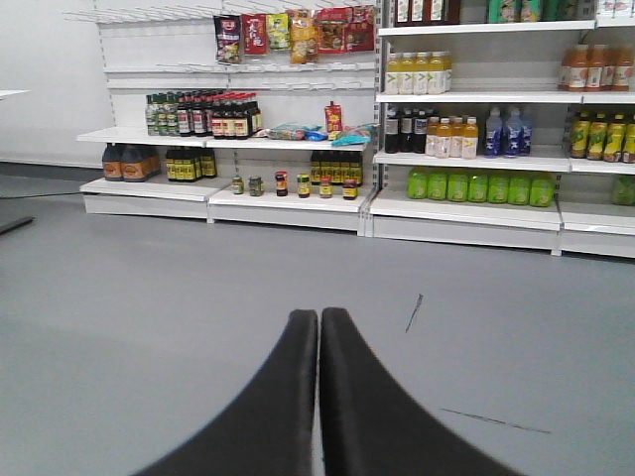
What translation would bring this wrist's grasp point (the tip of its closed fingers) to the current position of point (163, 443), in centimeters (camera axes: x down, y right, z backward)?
(55.2, -40.2, -118.8)

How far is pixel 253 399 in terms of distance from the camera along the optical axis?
7.9 centimetres

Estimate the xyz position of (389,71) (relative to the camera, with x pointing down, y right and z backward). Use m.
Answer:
(-0.723, 0.350, -2.343)

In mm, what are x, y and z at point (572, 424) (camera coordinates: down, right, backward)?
(517, 659, -1270)

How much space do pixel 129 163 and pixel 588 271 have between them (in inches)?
99.77

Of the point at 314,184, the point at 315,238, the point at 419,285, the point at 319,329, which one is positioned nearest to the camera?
the point at 319,329

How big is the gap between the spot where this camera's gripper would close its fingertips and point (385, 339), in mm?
1649

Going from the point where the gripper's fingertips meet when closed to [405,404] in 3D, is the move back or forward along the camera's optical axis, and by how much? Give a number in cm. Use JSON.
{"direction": "back", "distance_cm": 4.1}

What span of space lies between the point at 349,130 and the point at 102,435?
188.2 cm

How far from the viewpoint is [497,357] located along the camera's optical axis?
5.244 feet

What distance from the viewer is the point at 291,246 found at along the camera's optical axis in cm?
248.3

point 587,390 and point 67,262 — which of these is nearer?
point 587,390

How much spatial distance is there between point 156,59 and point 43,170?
1414 millimetres

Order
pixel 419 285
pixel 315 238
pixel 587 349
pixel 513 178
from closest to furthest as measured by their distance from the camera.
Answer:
1. pixel 587 349
2. pixel 419 285
3. pixel 513 178
4. pixel 315 238

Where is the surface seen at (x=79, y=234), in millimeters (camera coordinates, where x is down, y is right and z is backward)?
(61, -1312, -2757)

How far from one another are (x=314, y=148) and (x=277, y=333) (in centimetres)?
110.6

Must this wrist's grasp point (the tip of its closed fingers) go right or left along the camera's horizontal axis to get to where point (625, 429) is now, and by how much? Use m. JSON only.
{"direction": "right", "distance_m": 0.784}

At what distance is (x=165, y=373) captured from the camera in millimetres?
1585

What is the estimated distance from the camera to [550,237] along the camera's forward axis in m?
2.12

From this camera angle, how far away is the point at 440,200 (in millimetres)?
2390

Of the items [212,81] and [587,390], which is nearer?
[587,390]

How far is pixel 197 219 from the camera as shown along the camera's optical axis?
288.8 cm

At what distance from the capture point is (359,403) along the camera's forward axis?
0.253 ft

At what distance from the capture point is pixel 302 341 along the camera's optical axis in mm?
98

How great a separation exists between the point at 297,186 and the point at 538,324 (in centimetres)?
156.9

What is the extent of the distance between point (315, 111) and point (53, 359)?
1.83m

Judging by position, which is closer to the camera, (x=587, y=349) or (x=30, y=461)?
(x=30, y=461)
